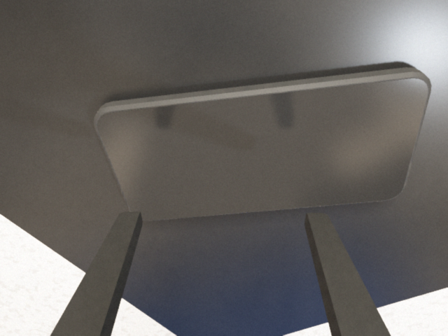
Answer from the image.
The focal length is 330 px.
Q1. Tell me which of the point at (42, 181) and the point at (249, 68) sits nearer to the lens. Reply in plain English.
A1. Pretty sure it's the point at (249, 68).

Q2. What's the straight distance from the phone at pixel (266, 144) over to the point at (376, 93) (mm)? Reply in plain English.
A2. About 49 millimetres.

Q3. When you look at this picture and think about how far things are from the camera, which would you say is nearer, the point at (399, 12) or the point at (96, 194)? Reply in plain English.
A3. The point at (399, 12).

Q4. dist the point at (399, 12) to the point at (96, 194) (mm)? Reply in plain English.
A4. Straight line: 161 millimetres.

